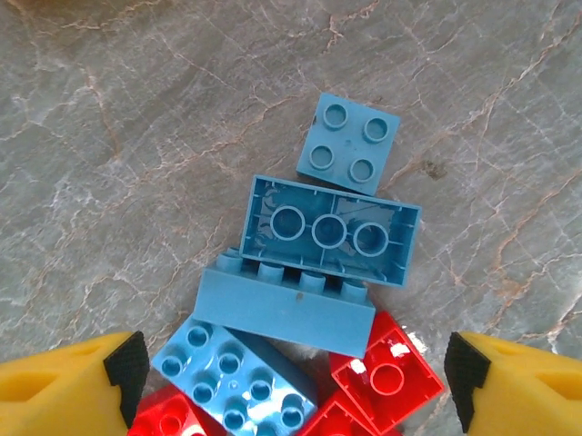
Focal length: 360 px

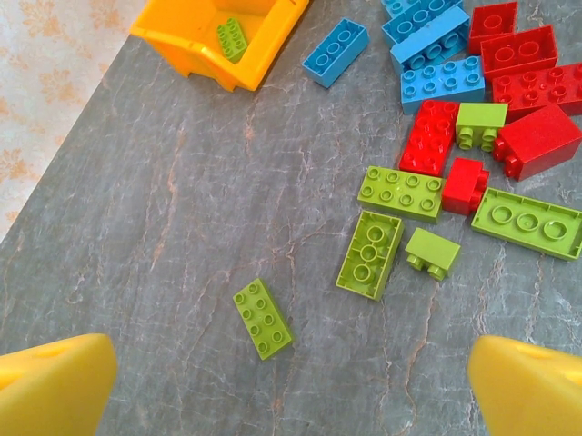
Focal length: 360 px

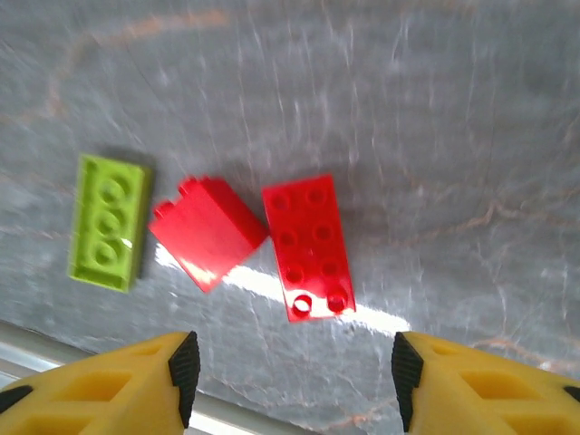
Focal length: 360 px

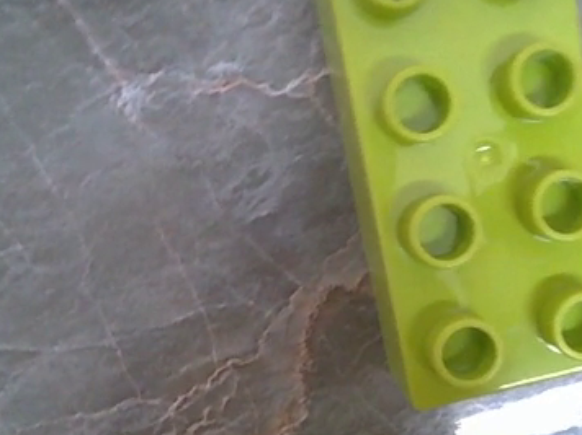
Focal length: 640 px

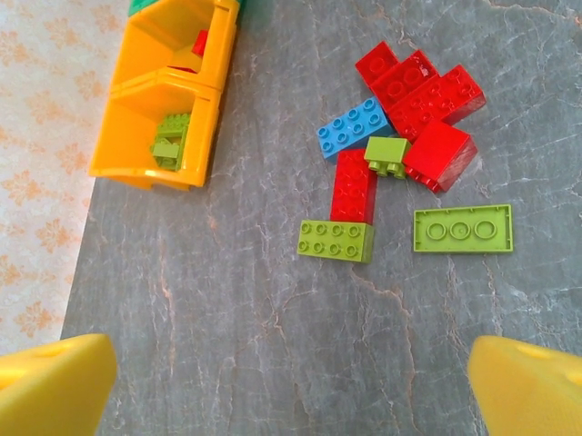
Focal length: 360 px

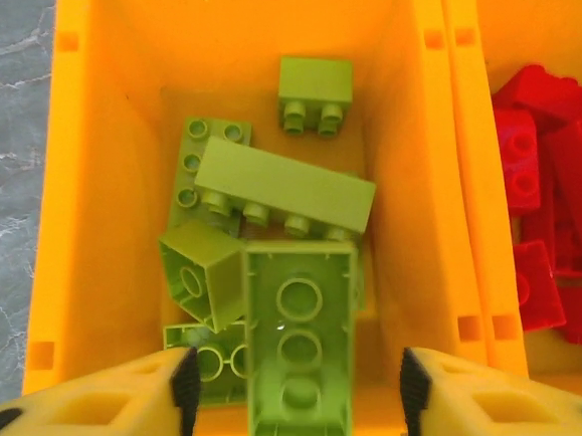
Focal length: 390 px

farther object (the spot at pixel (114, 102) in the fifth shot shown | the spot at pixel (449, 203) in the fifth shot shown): the spot at pixel (114, 102) in the fifth shot shown
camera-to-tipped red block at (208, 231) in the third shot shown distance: 150 millimeters
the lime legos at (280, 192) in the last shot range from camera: 141 millimeters
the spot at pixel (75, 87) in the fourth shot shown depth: 101 millimeters
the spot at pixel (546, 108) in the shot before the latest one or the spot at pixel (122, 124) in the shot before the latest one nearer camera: the spot at pixel (546, 108) in the shot before the latest one
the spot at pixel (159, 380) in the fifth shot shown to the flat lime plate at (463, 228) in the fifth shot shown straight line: 381 millimeters
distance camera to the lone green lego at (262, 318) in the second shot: 306 millimeters
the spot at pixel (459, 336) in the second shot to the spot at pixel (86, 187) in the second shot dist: 488 millimeters
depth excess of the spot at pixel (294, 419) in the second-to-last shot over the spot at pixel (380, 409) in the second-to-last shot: 42 millimeters
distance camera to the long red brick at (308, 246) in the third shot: 157 millimeters
